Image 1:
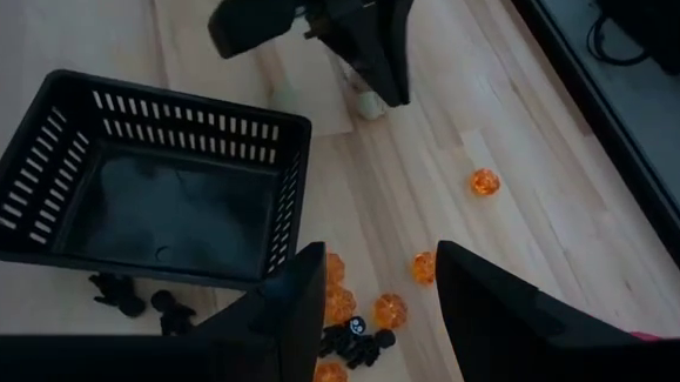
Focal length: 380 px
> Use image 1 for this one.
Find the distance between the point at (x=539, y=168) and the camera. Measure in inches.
About 13.6 in.
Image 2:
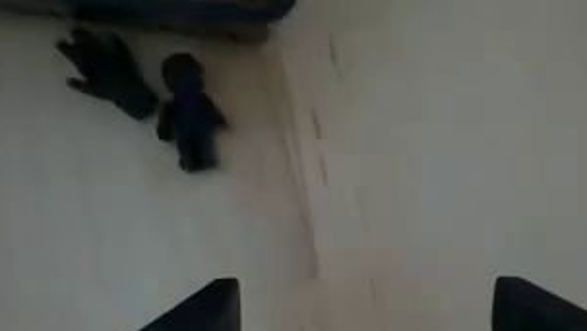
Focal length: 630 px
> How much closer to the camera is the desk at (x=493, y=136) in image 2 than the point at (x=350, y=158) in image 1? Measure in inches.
4.6 in.
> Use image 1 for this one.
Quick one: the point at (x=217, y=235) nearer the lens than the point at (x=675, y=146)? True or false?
True.
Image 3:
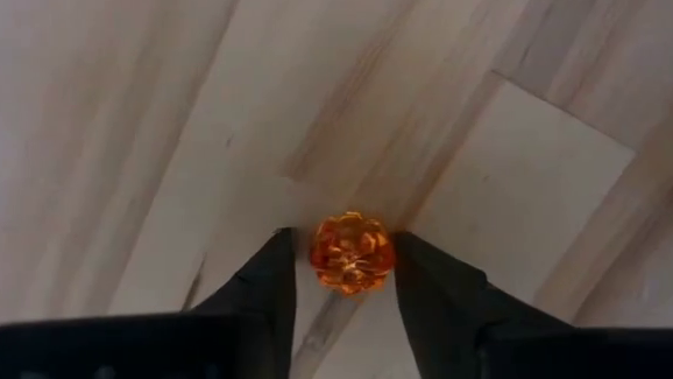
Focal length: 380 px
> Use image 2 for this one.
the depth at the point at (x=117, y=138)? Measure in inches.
About 7.7 in.
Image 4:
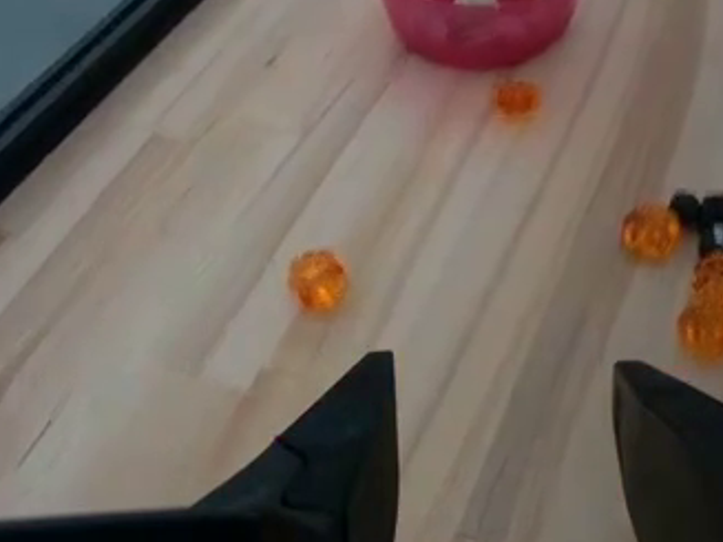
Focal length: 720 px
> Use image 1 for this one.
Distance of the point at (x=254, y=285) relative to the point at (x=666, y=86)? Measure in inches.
About 94.7 in.
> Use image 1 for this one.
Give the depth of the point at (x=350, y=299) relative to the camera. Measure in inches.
About 9.9 in.
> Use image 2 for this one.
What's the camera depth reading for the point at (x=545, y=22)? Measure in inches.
About 7.6 in.
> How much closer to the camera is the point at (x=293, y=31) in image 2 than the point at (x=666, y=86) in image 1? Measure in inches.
65.2 in.
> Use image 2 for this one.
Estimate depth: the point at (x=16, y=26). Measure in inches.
About 8.1 in.
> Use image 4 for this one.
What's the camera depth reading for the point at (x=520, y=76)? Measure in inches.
About 14.0 in.
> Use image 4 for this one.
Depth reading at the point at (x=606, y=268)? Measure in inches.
About 11.2 in.
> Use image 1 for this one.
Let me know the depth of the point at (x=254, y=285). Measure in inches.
About 8.3 in.
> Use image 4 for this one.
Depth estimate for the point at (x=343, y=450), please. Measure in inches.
About 2.9 in.
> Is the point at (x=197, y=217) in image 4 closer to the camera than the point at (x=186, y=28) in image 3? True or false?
False.
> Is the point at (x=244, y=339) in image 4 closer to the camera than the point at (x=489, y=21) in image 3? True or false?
False.
